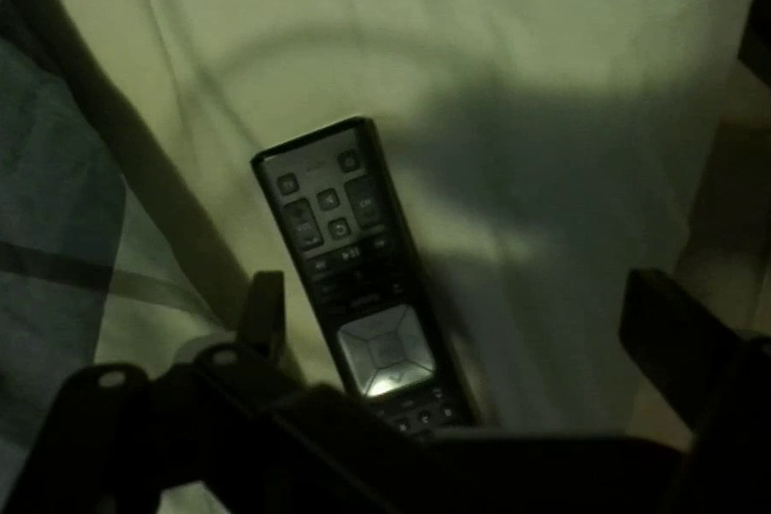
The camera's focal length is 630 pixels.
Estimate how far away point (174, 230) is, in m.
0.286
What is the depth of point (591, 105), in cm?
26.8
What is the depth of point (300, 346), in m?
0.279
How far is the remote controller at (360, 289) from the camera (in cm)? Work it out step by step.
Real size ~ 4.8 cm
Edges: (312, 307), (422, 268)
Size in the image = sqrt((422 - 312)**2 + (307 - 268)**2) = 117 px
Distance from the camera = focal length * real size / size in the image = 630 * 4.8 / 117 = 25.8 cm
